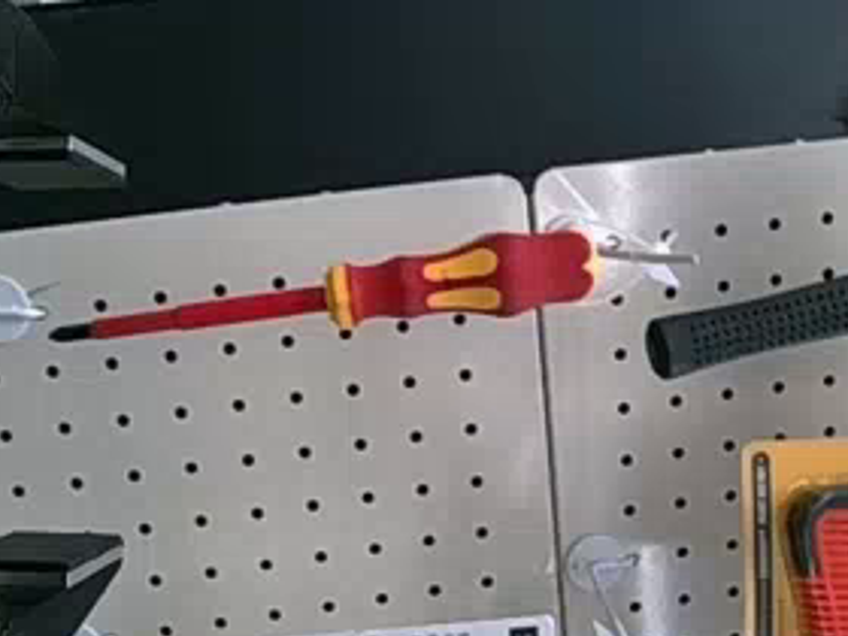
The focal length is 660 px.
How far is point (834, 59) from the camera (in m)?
0.36
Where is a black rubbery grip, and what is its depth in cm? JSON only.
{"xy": [816, 310], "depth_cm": 26.1}
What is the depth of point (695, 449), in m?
0.36
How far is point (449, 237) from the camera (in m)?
0.33
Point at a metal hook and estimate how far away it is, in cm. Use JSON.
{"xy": [679, 261], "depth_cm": 23.8}
